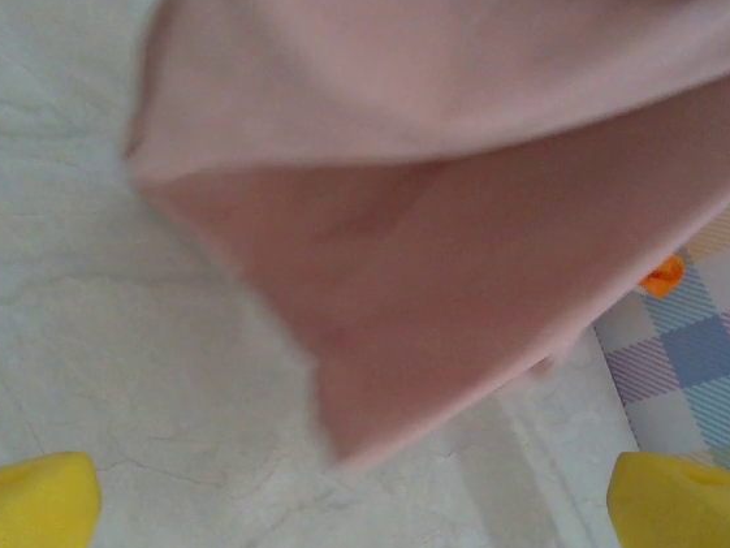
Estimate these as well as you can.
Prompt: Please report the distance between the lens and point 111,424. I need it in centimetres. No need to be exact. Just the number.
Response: 29

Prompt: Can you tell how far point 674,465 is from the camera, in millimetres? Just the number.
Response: 83

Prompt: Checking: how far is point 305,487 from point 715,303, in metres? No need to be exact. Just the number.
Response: 0.72

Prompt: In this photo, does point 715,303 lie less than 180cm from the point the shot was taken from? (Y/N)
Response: Y

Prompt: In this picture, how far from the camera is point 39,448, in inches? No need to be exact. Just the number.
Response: 10

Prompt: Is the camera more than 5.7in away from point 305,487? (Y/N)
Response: Y

